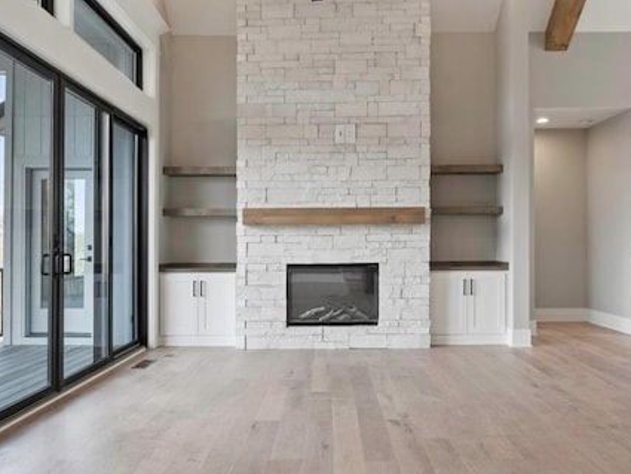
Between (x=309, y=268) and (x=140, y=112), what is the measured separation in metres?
2.32

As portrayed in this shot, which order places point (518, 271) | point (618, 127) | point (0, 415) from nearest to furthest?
point (0, 415) → point (518, 271) → point (618, 127)

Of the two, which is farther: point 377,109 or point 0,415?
point 377,109

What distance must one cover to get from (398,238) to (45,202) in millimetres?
3309

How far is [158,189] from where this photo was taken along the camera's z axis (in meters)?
5.78

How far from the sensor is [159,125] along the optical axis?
19.2ft

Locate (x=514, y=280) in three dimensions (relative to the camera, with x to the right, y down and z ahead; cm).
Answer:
(211, 45, 549)

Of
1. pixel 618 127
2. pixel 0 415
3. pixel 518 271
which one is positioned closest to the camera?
pixel 0 415

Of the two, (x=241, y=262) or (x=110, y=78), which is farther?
(x=241, y=262)

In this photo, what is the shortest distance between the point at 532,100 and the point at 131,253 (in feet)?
16.3

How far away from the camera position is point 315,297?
5673mm

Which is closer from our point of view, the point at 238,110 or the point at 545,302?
the point at 238,110

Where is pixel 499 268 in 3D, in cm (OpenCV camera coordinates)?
(198, 33, 558)

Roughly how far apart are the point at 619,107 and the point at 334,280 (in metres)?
4.15

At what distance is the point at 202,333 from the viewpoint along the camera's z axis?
5721 mm

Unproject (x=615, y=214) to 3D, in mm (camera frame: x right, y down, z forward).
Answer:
(3859, -286, 6584)

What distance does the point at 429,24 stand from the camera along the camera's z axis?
5623 millimetres

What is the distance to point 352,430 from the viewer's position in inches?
121

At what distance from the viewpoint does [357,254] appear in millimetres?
5583

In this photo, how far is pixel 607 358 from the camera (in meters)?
4.88

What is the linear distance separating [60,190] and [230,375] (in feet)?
6.37

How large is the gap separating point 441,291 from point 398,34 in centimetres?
280

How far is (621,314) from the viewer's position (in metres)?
6.43
